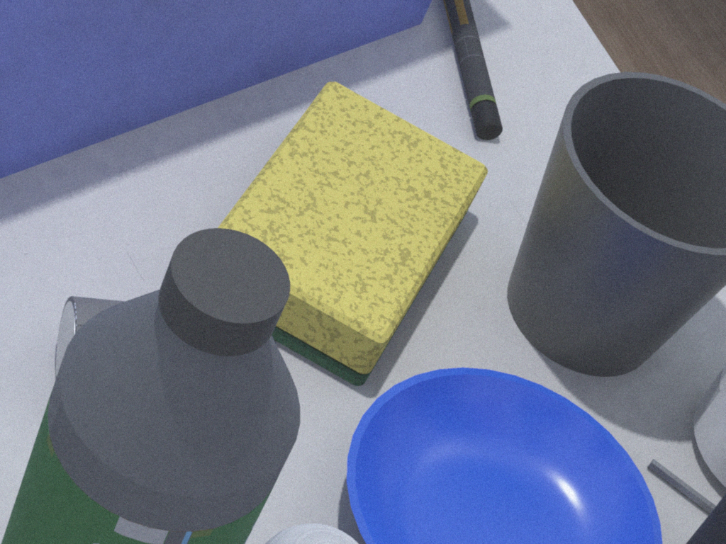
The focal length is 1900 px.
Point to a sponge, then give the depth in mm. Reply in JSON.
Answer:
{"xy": [354, 224], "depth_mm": 677}

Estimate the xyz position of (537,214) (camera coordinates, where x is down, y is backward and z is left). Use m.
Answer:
(-0.020, -0.681, -0.063)

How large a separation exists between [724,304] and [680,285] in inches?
4.21

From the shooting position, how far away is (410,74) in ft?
2.575

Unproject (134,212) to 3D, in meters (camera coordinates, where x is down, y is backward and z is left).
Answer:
(-0.021, -0.686, 0.083)

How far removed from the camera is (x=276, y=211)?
669mm

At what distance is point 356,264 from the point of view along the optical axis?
0.665 meters

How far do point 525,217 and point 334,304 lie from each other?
0.129 metres

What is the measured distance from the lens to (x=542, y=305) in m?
0.690

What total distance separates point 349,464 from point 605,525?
96 mm

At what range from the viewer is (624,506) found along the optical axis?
65.0cm

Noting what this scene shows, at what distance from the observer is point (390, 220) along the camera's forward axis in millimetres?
684

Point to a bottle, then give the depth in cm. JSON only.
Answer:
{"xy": [168, 409], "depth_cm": 46.8}

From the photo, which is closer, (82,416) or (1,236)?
(82,416)

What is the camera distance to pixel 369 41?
0.788 m

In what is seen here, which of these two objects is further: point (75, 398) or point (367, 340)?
point (367, 340)

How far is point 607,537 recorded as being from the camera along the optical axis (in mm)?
646

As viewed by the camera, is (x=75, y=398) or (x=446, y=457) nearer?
(x=75, y=398)

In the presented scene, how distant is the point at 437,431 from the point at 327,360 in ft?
0.150
